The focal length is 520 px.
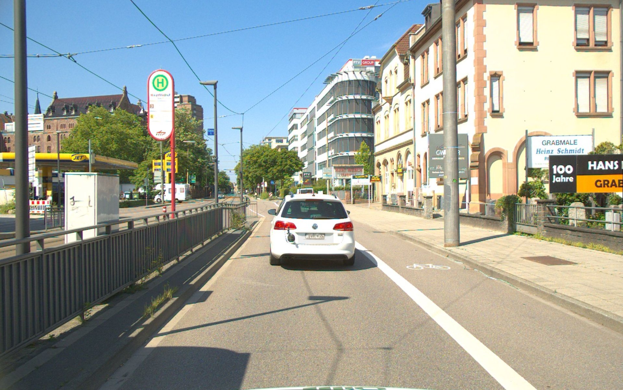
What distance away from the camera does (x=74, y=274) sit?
5.27 metres

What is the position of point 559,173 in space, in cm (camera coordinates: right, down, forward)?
(702, -51, 1513)

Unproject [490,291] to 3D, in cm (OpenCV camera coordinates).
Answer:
(262, 143, 790)

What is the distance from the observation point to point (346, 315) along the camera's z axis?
6.50m

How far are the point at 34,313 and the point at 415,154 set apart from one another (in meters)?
36.5

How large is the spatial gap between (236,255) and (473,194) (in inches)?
723

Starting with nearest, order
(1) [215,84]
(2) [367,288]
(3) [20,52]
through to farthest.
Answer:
(3) [20,52] → (2) [367,288] → (1) [215,84]

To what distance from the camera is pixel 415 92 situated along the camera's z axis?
129 feet

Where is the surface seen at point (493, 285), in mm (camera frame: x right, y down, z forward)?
(2835, 1431, 8401)

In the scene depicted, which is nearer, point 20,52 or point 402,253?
point 20,52

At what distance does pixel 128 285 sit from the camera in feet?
22.8

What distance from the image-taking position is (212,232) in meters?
14.4

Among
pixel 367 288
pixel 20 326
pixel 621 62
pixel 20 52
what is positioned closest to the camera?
pixel 20 326

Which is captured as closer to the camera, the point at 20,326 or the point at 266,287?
the point at 20,326

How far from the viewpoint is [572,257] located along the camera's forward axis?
10.7 m

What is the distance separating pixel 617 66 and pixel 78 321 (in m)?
30.9

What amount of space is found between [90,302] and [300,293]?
313cm

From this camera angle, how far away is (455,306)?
6.92 metres

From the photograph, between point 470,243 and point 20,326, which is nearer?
point 20,326

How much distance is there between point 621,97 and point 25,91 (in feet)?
102

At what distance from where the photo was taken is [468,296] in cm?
758

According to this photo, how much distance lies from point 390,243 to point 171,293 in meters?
9.25

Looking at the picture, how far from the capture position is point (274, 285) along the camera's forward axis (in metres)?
8.41
